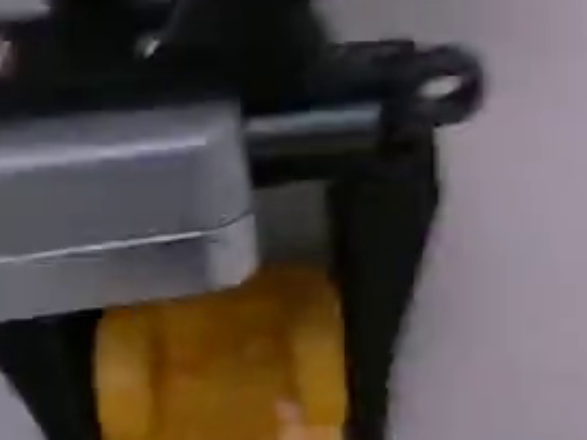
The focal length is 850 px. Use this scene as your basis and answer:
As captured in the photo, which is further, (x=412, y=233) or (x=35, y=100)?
(x=412, y=233)

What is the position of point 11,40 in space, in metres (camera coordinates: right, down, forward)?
(-0.039, -0.025, 0.126)

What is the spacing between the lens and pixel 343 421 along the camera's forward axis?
0.196m

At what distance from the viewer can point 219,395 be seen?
0.636ft

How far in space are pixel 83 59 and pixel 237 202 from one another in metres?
0.028

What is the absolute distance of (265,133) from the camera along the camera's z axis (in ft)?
0.462

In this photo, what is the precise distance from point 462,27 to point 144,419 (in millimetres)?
162

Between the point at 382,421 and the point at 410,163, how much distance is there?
67 millimetres

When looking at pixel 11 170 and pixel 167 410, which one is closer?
pixel 11 170

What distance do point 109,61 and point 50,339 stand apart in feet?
0.268

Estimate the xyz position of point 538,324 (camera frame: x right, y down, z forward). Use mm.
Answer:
(68, 29, 232)

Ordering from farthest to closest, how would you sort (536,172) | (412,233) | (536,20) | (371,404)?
1. (536,20)
2. (536,172)
3. (371,404)
4. (412,233)

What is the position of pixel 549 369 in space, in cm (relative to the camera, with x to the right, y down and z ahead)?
(7.0, 4.1, 22.7)

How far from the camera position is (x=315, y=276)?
20.7 centimetres

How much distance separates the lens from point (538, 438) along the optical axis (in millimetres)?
219

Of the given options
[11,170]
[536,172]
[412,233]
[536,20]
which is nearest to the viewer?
[11,170]

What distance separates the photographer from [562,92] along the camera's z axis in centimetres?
26.5

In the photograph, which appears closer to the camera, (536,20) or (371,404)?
(371,404)

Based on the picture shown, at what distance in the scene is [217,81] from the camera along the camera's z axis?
117 mm

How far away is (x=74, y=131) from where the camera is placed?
0.113 meters

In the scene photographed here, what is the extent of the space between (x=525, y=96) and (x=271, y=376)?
0.421ft

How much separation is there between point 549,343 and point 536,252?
0.091 ft

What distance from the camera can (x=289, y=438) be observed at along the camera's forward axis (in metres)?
0.189
